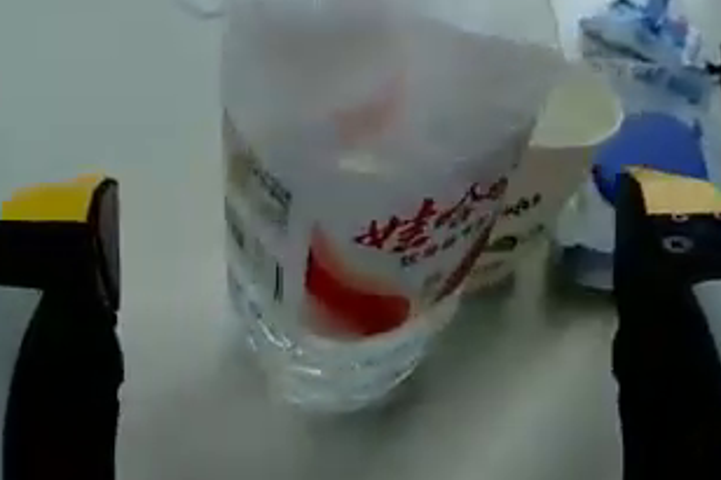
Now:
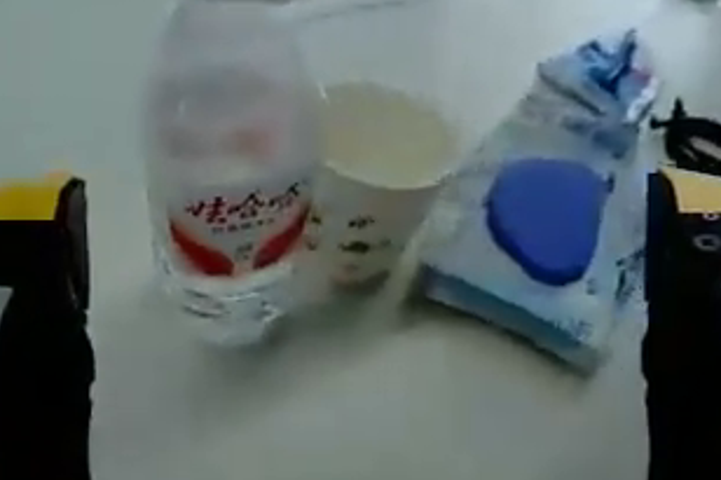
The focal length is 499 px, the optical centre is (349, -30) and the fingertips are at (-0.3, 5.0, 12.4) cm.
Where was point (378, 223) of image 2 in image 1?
[540, 204]
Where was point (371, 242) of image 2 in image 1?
[521, 232]
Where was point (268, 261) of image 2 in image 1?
[448, 290]
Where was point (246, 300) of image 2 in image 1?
[394, 354]
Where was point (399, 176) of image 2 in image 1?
[570, 134]
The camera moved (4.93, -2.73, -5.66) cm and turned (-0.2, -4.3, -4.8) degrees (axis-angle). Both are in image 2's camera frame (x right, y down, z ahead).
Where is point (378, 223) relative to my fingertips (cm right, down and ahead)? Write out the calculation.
In image 1: (540, 204)
Lens distortion: too large to triangulate
Depth by eye: about 18.3 cm
Right of the camera: about 1.1 cm
Down from the camera: about 10.2 cm
Offset = (right, down, depth) - fingertips = (1.1, 10.2, 18.3) - (-0.3, 5.0, 12.4) = (1.4, 5.2, 5.9) cm
If I closed now, would that point be between the fingertips? no
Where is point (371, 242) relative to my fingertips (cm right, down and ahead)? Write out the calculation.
In image 1: (521, 232)
Lens distortion: too large to triangulate
Depth by eye: about 18.9 cm
Right of the camera: about 0.9 cm
Down from the camera: about 11.5 cm
Offset = (right, down, depth) - fingertips = (0.9, 11.5, 18.9) - (-0.3, 5.0, 12.4) = (1.2, 6.5, 6.5) cm
If I closed now, would that point be between the fingertips? no
